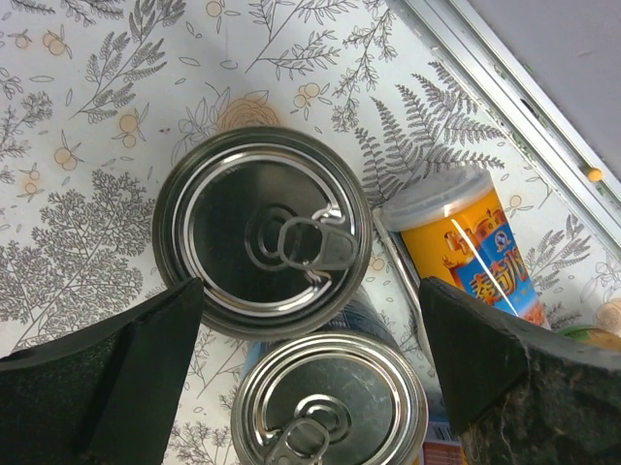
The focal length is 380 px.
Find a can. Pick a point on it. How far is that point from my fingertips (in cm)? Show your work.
Where the fingertips would meet: at (312, 284), depth: about 14.9 cm
Can: at (262, 215), depth: about 14.9 cm
Forward = object depth - fingertip depth = 14.9 - 14.9 = 0.0 cm
Right of the fingertips: about -2.0 cm
Down from the fingertips: about -2.7 cm
Straight-line distance = sqrt(forward^2 + right^2 + down^2) = sqrt(0.0^2 + (-2.0)^2 + (-2.7)^2) = 3.4 cm
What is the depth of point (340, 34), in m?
0.239
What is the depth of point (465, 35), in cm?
27.7
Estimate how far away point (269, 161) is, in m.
0.144
